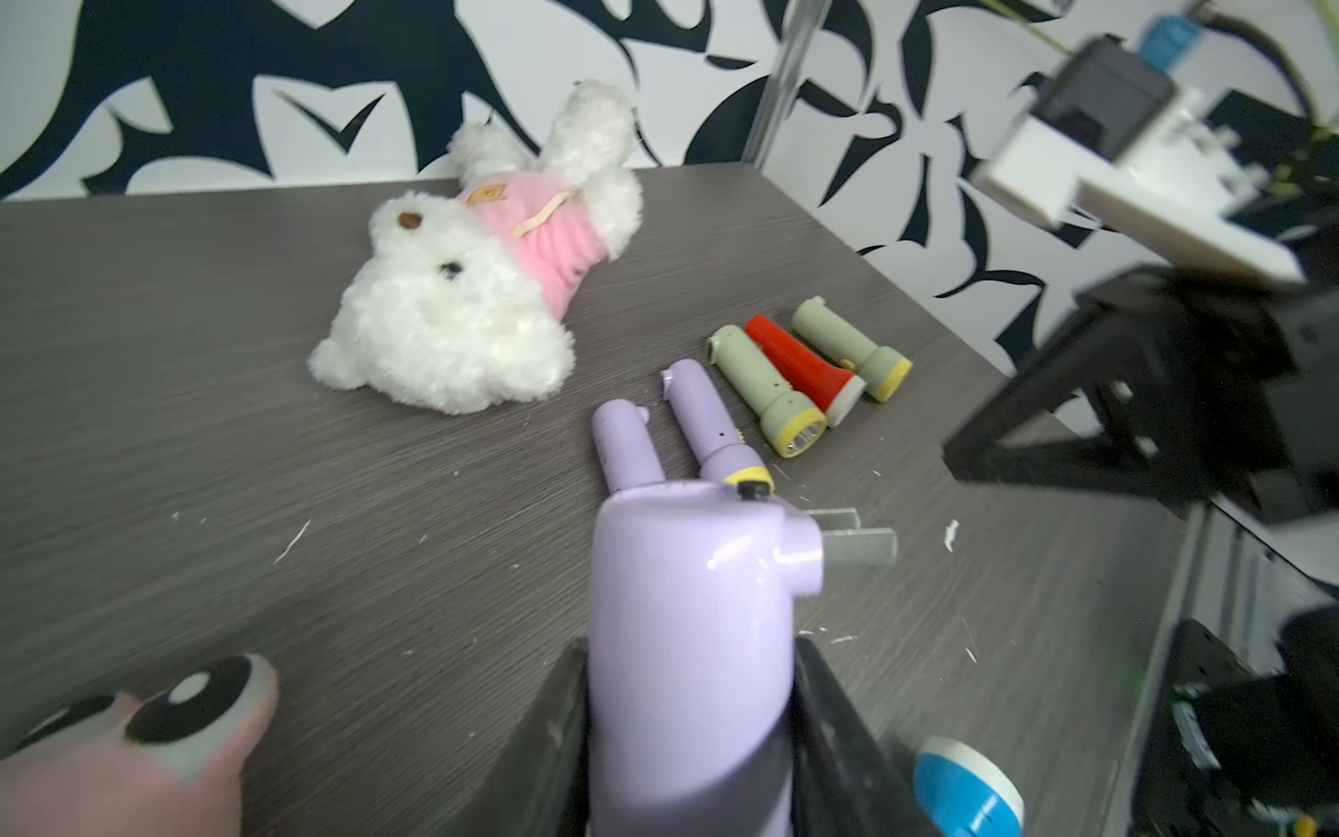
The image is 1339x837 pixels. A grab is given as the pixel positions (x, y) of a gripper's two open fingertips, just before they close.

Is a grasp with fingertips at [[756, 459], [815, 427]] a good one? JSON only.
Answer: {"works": false, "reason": "off_balance"}

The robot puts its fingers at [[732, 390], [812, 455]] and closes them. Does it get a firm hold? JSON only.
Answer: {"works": false, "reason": "slips"}

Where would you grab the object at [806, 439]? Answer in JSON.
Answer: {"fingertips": [[750, 428], [824, 447]]}

